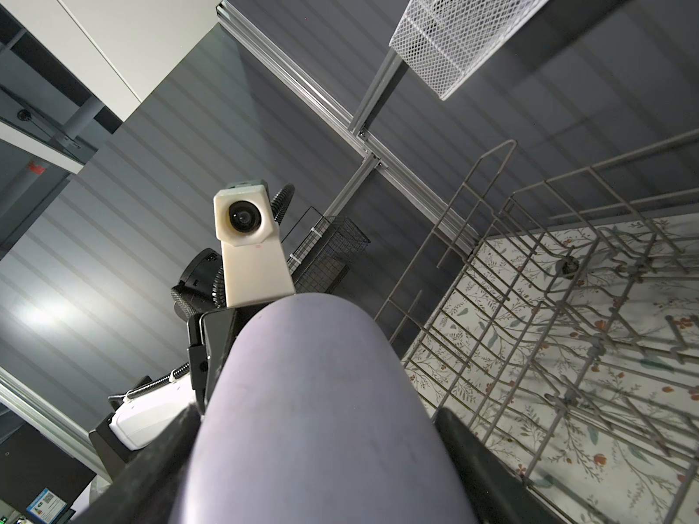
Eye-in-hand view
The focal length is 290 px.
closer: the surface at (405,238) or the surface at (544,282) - the surface at (544,282)
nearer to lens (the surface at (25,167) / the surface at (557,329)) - the surface at (557,329)
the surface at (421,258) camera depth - 90.0 centimeters
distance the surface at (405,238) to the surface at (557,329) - 44.5 centimeters
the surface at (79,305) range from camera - 66.1 centimeters
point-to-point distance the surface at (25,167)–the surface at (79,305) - 218.7 centimeters
